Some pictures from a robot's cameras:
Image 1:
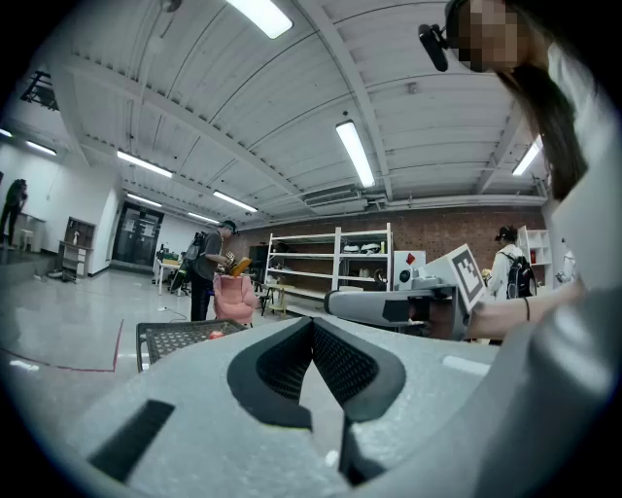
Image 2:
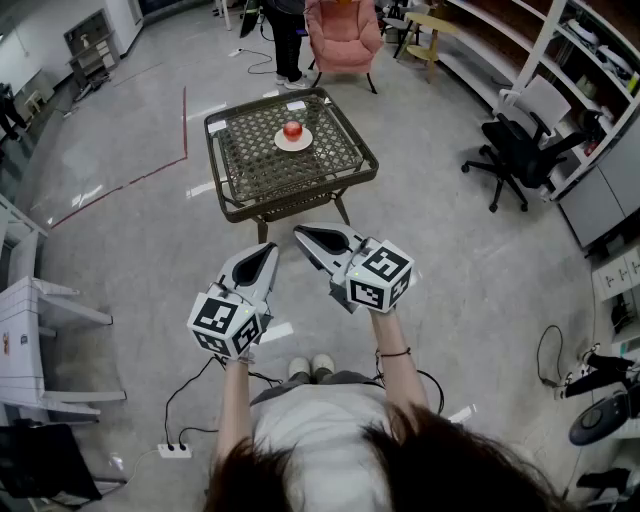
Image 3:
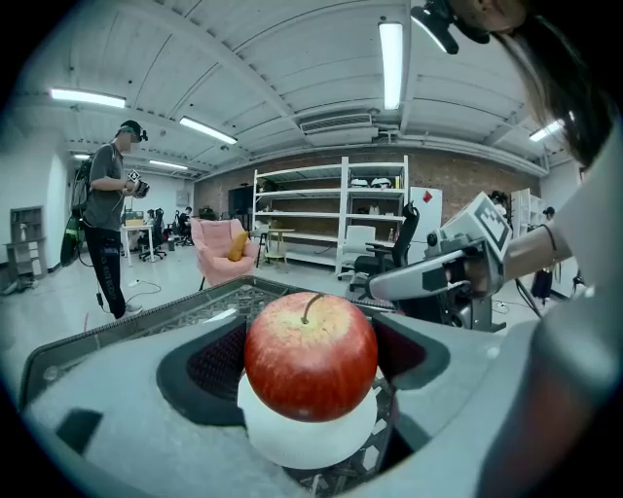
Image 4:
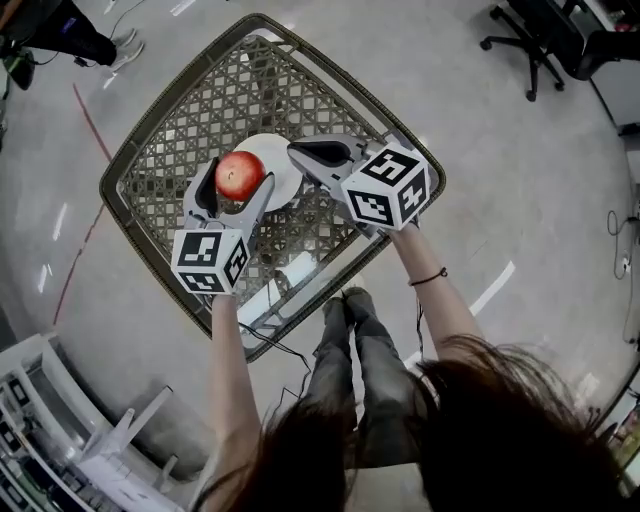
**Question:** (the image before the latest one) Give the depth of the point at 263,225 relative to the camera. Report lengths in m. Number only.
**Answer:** 3.22

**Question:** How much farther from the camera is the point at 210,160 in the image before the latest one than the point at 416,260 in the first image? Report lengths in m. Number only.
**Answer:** 2.01

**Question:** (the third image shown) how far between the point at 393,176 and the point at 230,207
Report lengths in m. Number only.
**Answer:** 4.24

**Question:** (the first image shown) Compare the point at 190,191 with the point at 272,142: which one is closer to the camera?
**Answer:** point at 272,142

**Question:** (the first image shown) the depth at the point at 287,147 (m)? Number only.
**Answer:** 2.12

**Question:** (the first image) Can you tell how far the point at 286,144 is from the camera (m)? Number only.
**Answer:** 2.06

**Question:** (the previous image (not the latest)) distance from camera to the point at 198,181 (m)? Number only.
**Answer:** 5.25

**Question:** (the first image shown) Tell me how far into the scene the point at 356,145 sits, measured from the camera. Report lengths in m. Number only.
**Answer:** 1.52

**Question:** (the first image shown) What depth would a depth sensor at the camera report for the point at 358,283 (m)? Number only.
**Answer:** 3.17

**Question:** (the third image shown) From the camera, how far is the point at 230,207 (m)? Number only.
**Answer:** 3.92

